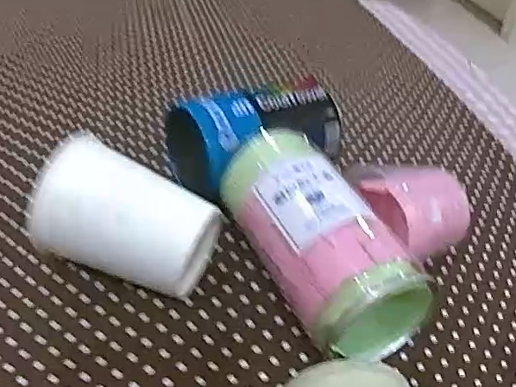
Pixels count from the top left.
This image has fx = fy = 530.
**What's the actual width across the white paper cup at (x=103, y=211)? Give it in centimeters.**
About 5.9 cm.

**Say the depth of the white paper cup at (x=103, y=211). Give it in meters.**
About 0.263 m.

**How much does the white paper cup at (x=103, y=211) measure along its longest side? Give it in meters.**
About 0.105 m.

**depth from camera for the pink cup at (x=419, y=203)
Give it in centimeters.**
About 28.3 cm.

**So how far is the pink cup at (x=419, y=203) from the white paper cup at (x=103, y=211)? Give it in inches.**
About 6.8 in.

